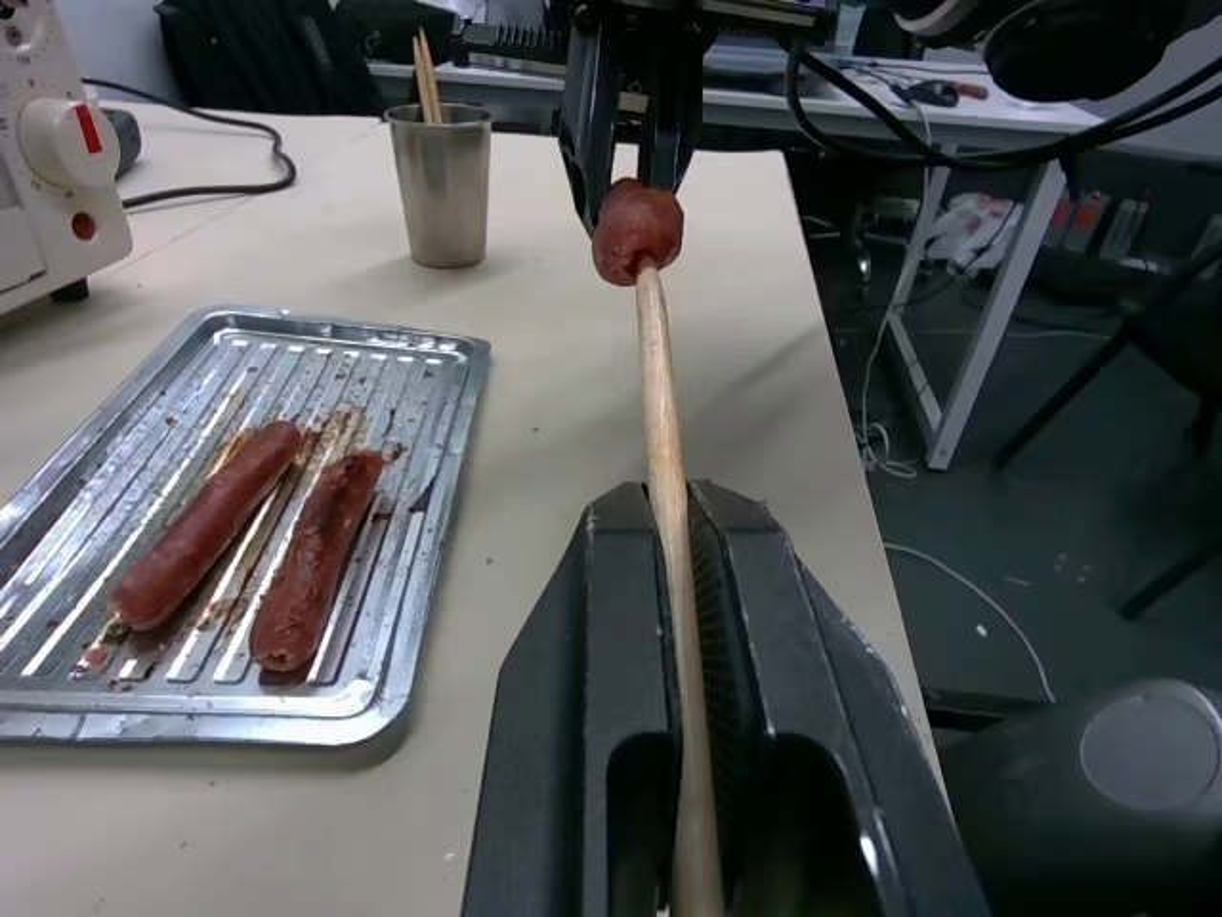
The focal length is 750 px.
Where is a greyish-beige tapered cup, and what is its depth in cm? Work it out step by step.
Location: (440, 157)
Edges: (439, 125), (439, 266)
Span in the image = 266 - 125 = 141 px
Actual span: about 8.1 cm
Depth = focal length * actual span / span in the image = 750 * 8.1 / 141 = 43.1 cm
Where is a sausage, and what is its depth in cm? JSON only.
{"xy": [163, 577], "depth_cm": 21.2}
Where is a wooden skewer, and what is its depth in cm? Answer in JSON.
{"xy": [694, 868], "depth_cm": 6.5}
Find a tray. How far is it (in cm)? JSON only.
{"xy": [392, 390], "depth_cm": 32.4}
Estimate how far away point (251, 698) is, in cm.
19.3
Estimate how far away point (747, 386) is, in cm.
35.4
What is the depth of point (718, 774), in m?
0.066
